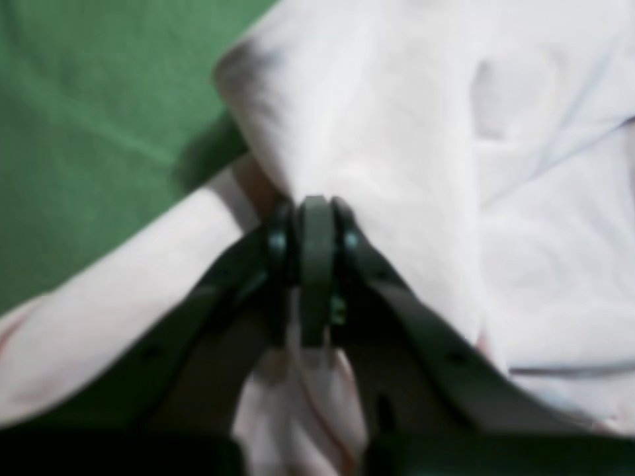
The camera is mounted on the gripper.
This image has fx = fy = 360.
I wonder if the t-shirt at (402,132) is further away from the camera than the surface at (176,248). yes
